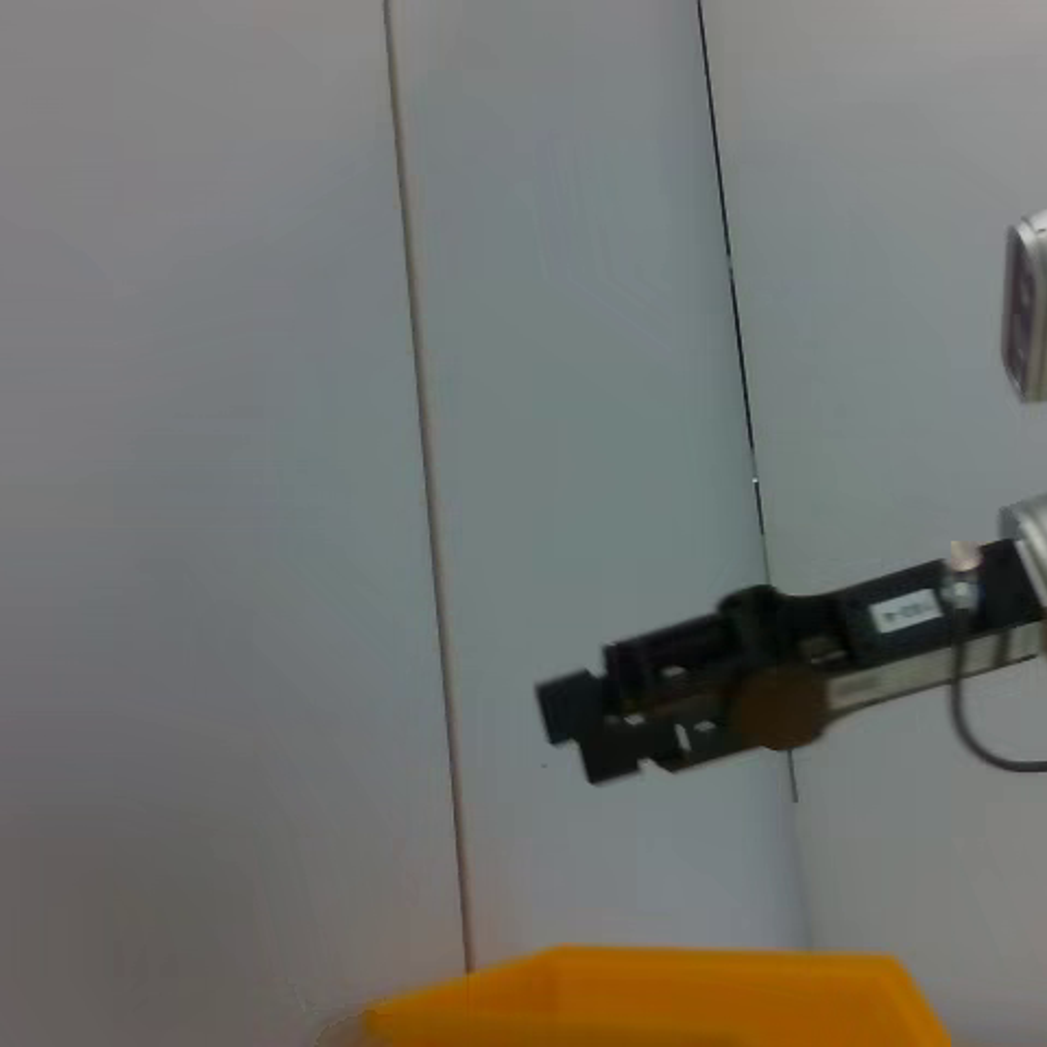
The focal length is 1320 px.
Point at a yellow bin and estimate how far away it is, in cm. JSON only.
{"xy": [563, 997], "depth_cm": 65.9}
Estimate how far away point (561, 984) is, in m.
0.661
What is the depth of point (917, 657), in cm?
41.8
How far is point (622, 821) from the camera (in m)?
0.780
